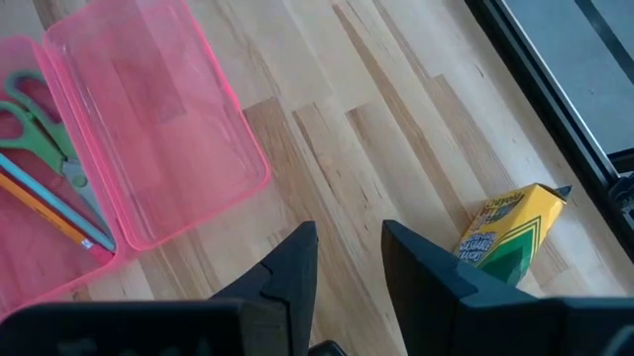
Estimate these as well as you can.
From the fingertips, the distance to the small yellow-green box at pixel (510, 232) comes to 17.7 centimeters.
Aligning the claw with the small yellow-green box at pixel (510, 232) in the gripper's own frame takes 12.6 centimeters right and 6.2 centimeters down.
